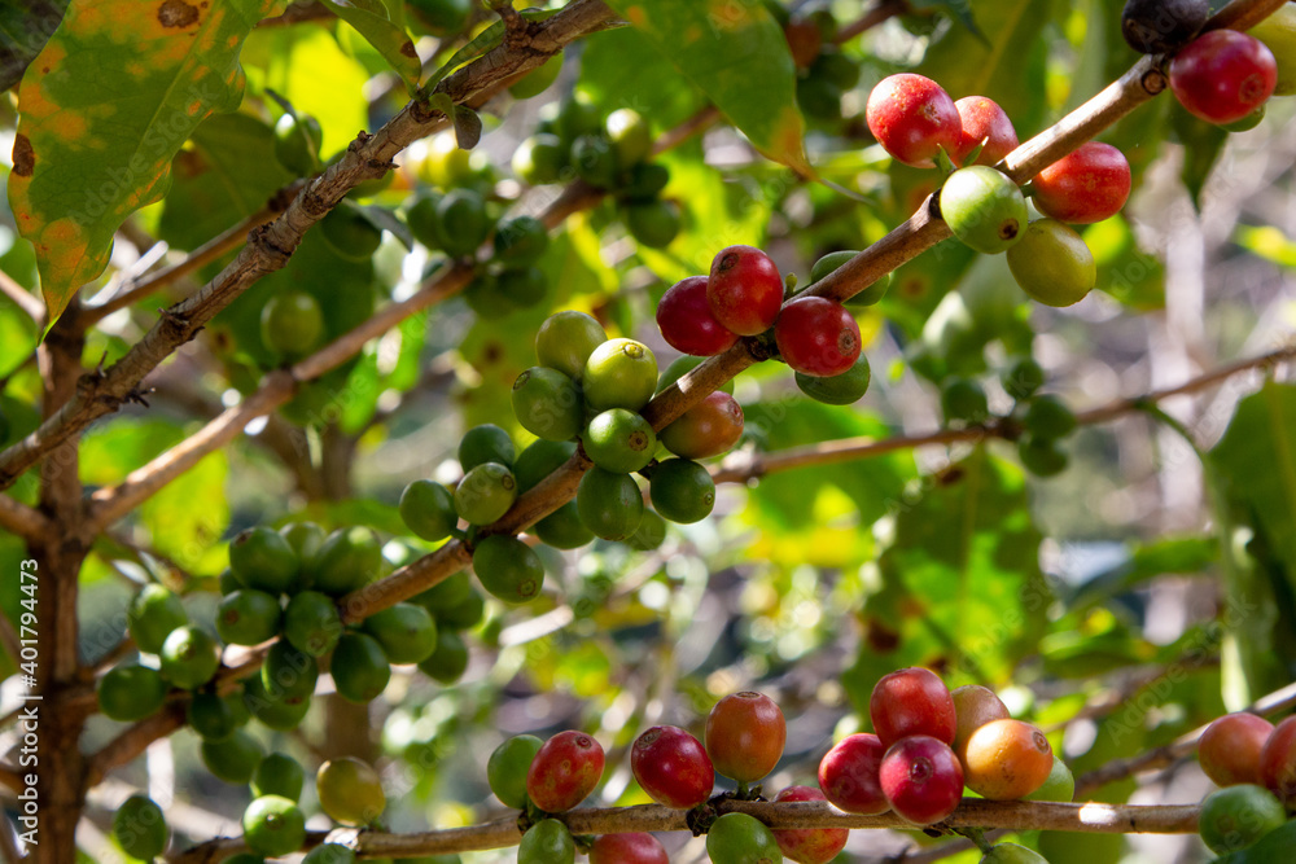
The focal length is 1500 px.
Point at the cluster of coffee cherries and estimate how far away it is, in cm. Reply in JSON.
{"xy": [993, 192], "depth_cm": 19.0}
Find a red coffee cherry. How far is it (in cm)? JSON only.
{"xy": [1224, 75], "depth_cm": 18.7}
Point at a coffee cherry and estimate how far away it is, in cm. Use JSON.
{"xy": [1084, 184], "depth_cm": 19.9}
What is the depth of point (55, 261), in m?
0.221
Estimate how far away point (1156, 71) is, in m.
0.193
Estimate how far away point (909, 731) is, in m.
0.204
